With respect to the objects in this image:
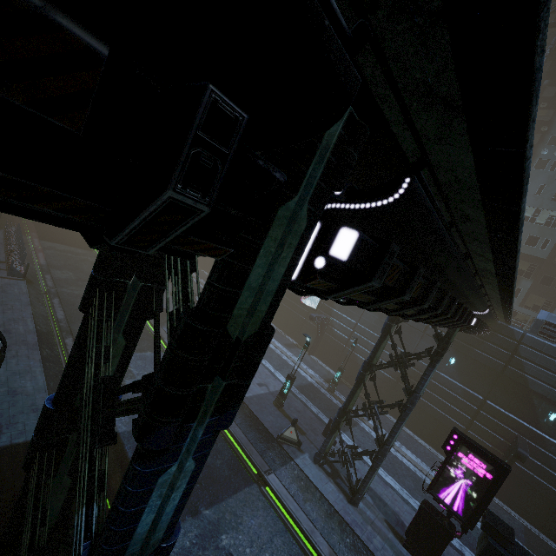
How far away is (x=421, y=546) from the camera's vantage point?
1265 centimetres

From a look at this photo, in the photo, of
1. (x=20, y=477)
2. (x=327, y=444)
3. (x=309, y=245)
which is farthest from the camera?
(x=327, y=444)

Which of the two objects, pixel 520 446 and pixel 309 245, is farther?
pixel 520 446

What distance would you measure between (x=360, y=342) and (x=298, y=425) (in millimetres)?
13085

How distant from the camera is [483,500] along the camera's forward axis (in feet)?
38.5

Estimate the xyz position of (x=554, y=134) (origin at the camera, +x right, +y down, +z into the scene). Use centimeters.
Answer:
(3297, -1713, 3312)

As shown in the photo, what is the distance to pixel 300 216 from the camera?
2.69m

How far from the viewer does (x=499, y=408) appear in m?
21.3

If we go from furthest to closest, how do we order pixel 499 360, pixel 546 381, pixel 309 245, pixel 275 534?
1. pixel 499 360
2. pixel 546 381
3. pixel 275 534
4. pixel 309 245

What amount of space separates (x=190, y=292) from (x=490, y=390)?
27643 mm

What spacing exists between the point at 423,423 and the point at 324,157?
2858 centimetres

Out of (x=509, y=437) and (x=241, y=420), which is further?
(x=509, y=437)

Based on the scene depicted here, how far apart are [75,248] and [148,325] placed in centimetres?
1937

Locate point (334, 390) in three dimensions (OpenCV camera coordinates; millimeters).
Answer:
(5045, 10130, 25031)

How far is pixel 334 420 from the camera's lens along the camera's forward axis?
15.4 m

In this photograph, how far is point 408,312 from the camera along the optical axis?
627cm

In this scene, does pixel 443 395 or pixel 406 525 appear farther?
pixel 443 395

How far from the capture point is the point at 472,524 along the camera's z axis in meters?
11.8

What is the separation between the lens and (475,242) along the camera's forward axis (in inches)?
203

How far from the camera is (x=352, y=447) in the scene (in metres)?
15.5

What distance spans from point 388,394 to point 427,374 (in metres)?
15.4

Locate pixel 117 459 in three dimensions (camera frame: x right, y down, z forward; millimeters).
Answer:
(-7090, 8012, 12297)

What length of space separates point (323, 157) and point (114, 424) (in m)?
3.99
